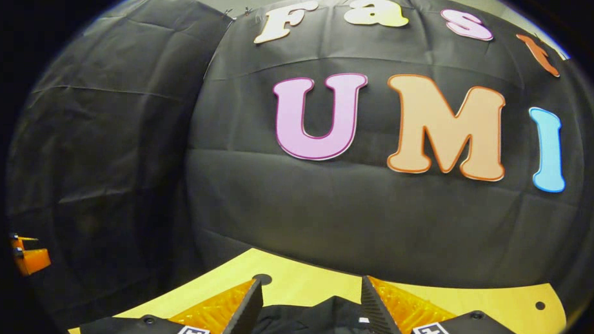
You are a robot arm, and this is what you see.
Find the distance between the spot at pixel (393, 117) and the camera. I need it in centimetres. 53.6 centimetres.
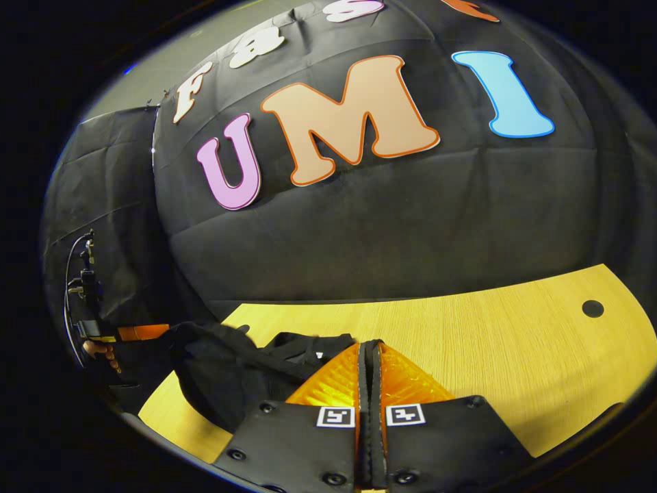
Find the distance between the spot at pixel (262, 151) and the camera. I need it in centimetres. 55.1 centimetres.
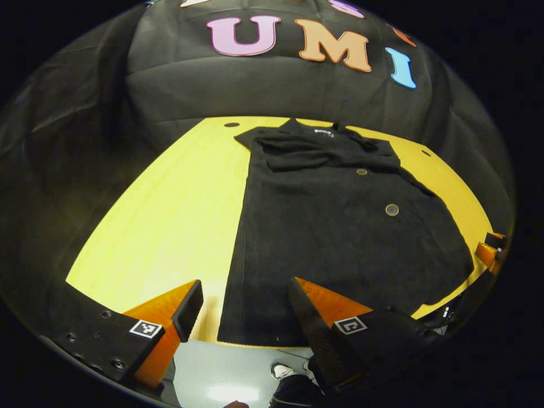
Find the distance between the spot at pixel (275, 327) and the camera. I need it in centimetres. 11.9 centimetres.
